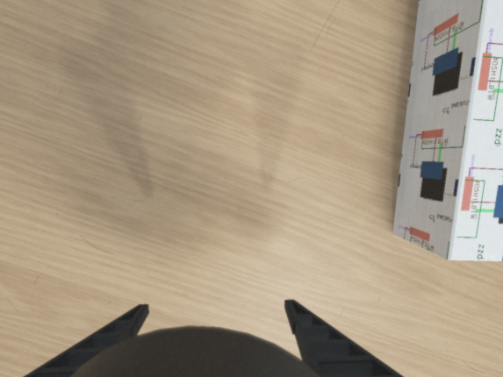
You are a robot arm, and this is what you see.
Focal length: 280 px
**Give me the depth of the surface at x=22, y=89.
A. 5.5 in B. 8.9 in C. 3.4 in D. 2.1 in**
A.

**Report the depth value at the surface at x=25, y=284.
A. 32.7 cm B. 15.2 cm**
B.

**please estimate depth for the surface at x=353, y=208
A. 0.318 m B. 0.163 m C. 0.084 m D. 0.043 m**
B.

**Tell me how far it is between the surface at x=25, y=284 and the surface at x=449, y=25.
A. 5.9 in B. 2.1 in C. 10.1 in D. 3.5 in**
C.

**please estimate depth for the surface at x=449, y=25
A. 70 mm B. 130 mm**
B.

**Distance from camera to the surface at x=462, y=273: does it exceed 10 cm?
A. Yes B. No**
A.

